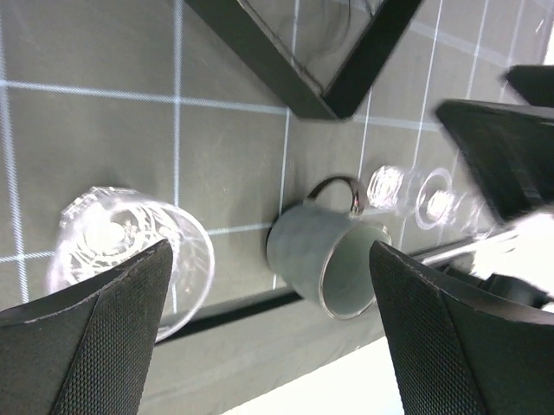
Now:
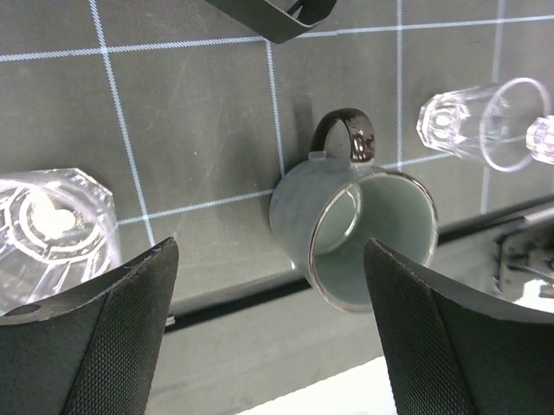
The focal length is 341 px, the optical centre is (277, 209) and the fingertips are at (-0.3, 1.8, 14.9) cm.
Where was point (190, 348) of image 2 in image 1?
[183, 357]
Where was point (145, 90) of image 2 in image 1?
[200, 135]
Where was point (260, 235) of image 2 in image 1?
[256, 259]
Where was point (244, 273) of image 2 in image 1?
[239, 290]
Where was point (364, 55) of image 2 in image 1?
[344, 134]
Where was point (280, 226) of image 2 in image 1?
[284, 253]
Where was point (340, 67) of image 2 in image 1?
[329, 140]
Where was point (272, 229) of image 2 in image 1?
[268, 255]
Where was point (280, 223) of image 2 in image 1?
[284, 250]
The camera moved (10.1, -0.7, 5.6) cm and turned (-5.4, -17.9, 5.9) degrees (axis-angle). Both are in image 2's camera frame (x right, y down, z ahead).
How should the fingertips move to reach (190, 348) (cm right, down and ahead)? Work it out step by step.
Same point in image 1: (183, 357)
Lens distortion: small
Corrected for the turn = (183, 357) rotated by (5.4, 17.9, -5.9) degrees = (306, 319)
Parallax in x = 306 − 190 = 116 px
Pixels from centre = 306 − 277 = 29 px
Depth = (focal length × move right − pixels from centre × move ahead) / parallax = (341 × 10.1 − 29 × 5.6) / 116 = (3444.1 − 162.4) / 116 = 3281.7 / 116 = 28.3 cm
Right of the camera ≈ -7.4 cm
Down from the camera ≈ 11.7 cm
From the fingertips = (right, down, depth) − fingertips = (-7.4, 11.7, 28.3) − (-0.3, 1.8, 14.9) = (-7.1, 9.9, 13.4) cm
Would closing now pinch that exact spot? no
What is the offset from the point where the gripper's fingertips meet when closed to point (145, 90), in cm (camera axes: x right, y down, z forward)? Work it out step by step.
Same point in image 1: (200, 135)
Lens distortion: small
Corrected for the turn = (200, 135) rotated by (5.4, 17.9, -5.9) degrees = (298, 106)
Parallax in x = 298 − 145 = 153 px
Pixels from centre = 298 − 277 = 21 px
Depth = (focal length × move right − pixels from centre × move ahead) / parallax = (341 × 10.1 − 21 × 5.6) / 153 = (3444.1 − 117.6) / 153 = 3326.5 / 153 = 21.7 cm
Right of the camera ≈ -8.5 cm
Down from the camera ≈ -7.7 cm
From the fingertips = (right, down, depth) − fingertips = (-8.5, -7.7, 21.7) − (-0.3, 1.8, 14.9) = (-8.2, -9.5, 6.8) cm
Would closing now pinch that exact spot? no
